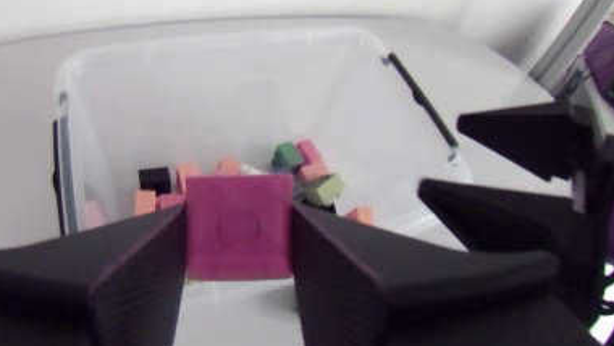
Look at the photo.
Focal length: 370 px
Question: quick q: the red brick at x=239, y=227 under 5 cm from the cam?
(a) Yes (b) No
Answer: b

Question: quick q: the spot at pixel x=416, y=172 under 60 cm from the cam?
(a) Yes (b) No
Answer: a

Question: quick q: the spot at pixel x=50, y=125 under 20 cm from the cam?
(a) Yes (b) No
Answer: b

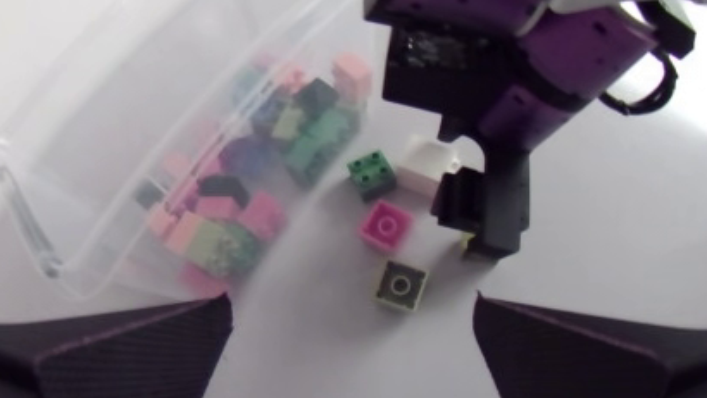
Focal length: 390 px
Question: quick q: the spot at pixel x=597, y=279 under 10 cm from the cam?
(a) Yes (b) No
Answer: b

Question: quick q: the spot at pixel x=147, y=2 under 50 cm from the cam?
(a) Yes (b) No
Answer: a

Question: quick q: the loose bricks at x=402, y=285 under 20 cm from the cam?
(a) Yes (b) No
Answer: b

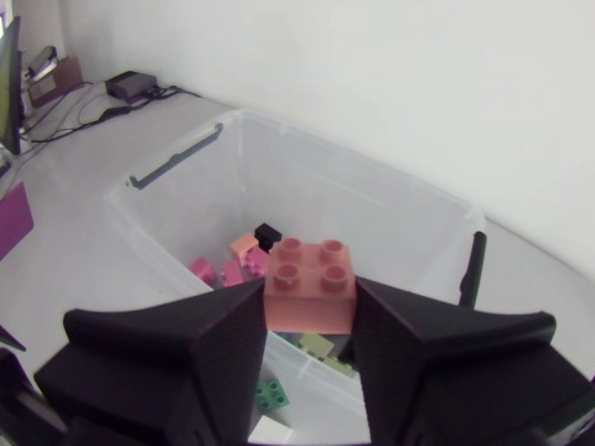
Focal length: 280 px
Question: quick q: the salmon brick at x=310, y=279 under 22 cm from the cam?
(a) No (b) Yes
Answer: b

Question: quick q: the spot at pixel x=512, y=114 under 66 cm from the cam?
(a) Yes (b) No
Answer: a

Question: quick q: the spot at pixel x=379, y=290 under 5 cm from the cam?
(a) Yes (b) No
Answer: b

